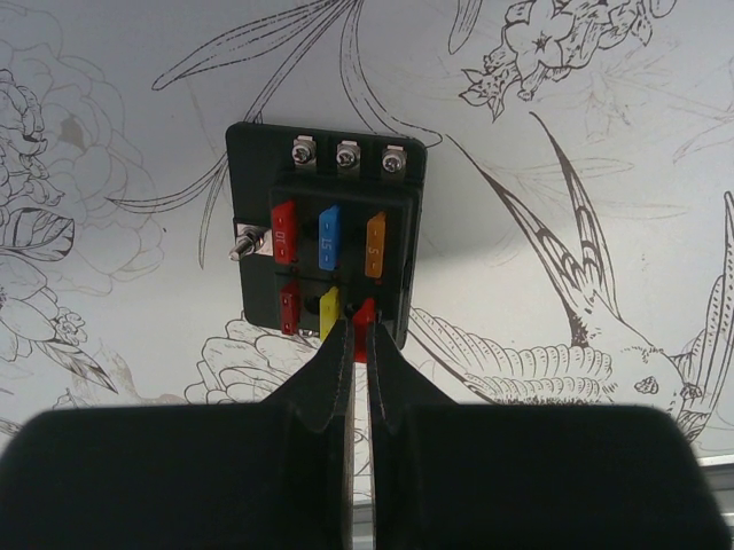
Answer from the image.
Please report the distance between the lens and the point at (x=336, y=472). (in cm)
5.4
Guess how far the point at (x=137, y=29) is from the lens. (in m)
0.151
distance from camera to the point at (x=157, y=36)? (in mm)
150
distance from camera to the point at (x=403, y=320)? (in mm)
166
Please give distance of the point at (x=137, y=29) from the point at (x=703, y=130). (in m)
0.181
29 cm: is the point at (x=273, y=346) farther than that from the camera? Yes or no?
No.
